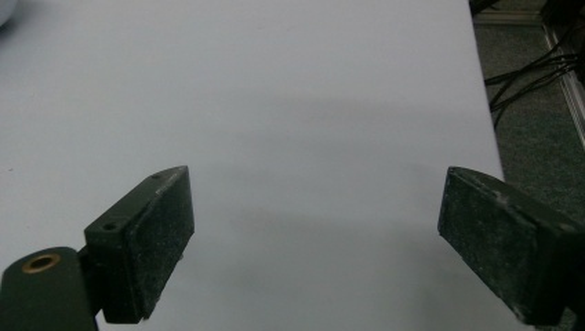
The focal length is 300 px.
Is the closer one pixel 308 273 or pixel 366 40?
pixel 308 273

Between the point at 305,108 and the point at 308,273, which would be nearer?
the point at 308,273

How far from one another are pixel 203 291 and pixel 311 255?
4.1cm

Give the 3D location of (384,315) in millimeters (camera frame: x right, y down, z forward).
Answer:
(31, 51, 101)

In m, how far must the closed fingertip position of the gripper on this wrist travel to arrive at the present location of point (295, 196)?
0.01

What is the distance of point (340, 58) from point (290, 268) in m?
0.11

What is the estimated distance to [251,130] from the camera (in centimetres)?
14.2

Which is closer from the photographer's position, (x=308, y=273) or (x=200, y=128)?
(x=308, y=273)

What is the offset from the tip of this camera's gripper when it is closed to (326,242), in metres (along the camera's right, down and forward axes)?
(0.004, 0.023, 0.002)

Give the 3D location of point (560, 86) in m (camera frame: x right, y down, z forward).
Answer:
(0.695, -0.204, 0.771)

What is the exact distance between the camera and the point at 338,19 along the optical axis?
0.573 ft

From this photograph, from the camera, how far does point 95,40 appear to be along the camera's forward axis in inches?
7.46

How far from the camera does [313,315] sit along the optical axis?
103mm

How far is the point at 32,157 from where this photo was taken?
0.484 ft

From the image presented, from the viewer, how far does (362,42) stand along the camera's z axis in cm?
16.4

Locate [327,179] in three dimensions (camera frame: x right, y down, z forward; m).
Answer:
(0.015, 0.006, 0.126)

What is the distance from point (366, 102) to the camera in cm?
14.4

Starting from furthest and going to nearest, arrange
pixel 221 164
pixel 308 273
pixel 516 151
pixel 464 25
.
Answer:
1. pixel 516 151
2. pixel 464 25
3. pixel 221 164
4. pixel 308 273

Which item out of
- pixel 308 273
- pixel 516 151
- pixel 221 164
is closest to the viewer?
pixel 308 273

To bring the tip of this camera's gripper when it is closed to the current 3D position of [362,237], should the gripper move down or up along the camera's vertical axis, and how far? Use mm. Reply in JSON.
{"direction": "down", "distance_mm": 21}

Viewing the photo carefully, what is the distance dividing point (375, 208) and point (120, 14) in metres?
0.21

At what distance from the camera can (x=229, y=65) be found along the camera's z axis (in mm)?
165

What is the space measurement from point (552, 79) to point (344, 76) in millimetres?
935

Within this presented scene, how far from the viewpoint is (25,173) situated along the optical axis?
0.14 meters

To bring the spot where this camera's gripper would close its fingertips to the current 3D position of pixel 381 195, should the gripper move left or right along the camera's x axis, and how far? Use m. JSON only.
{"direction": "right", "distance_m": 0.027}

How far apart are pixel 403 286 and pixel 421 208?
30mm

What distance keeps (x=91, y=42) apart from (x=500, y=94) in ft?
2.93
